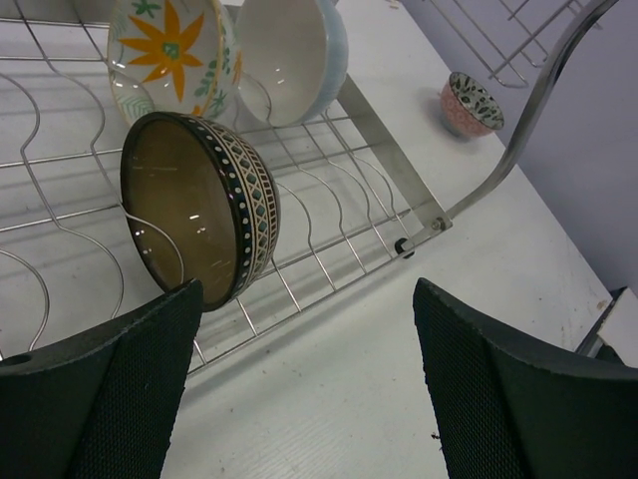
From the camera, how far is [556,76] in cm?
28.4

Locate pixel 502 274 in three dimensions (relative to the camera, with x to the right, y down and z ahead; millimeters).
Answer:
(239, 43, 521)

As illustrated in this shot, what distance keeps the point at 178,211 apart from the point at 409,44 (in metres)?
0.645

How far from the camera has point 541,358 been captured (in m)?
0.077

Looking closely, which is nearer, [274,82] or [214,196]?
[214,196]

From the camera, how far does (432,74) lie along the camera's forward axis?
71.4cm

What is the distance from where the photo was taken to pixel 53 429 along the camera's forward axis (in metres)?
0.066

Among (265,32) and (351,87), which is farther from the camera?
(351,87)

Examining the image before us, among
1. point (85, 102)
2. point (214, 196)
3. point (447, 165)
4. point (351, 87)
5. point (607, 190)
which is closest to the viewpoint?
point (214, 196)

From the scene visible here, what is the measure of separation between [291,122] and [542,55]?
1.959 ft

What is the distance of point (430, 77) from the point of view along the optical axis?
0.704 meters

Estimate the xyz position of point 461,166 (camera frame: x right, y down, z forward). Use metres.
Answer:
(0.211, -0.119, 0.604)

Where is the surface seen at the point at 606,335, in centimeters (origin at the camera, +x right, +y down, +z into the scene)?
(42.3, 14.0, 57.8)

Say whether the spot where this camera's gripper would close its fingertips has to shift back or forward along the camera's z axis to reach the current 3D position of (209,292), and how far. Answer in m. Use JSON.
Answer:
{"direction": "forward", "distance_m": 0.077}

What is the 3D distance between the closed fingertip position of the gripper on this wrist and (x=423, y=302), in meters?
0.044

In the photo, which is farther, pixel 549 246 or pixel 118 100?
pixel 549 246

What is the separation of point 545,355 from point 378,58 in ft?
2.122

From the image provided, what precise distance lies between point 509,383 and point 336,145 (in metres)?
0.420

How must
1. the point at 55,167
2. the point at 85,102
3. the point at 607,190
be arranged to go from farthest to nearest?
1. the point at 607,190
2. the point at 85,102
3. the point at 55,167

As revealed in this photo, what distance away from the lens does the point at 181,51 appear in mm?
299

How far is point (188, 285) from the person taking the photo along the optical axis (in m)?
0.139

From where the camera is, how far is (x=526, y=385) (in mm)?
70

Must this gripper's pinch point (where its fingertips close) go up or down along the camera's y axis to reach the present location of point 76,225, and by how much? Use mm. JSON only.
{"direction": "up", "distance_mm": 37}

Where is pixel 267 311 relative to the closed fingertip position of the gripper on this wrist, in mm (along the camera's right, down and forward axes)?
(-39, 32, 170)

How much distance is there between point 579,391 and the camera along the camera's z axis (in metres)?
0.056

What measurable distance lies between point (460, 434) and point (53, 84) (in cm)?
38.1

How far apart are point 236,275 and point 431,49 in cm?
74.8
